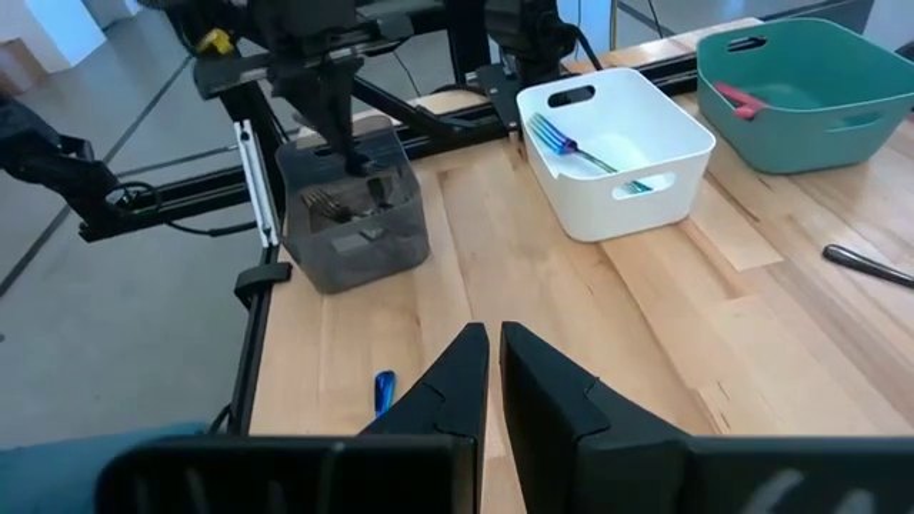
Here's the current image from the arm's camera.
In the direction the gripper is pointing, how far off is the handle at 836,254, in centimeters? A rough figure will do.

Approx. 27 centimeters.

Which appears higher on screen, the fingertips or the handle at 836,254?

The handle at 836,254 is higher in the 2D image.

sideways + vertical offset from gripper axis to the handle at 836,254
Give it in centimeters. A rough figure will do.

It's 31 centimeters to the right and 8 centimeters down in the gripper's frame.

